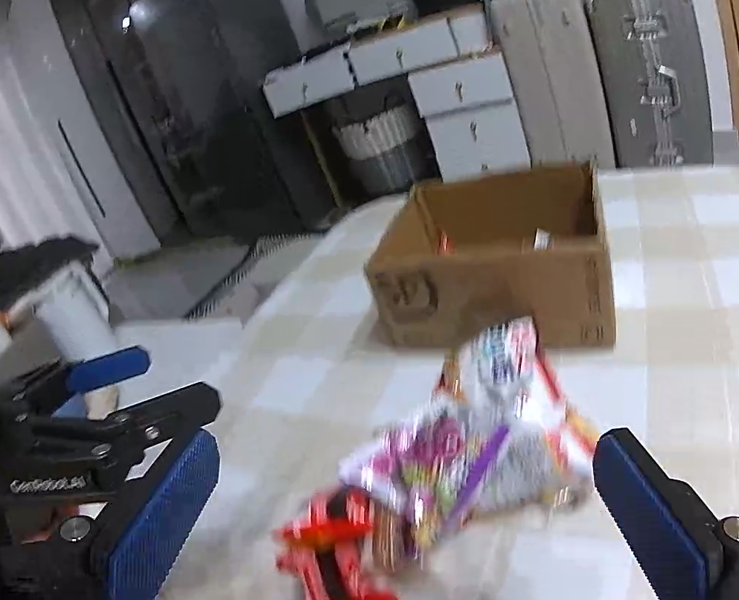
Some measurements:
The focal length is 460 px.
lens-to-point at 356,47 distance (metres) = 1.44
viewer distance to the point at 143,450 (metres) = 0.17
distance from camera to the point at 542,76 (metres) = 1.26
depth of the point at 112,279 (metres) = 2.99
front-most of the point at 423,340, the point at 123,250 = point at 423,340
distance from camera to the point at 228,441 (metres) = 0.41
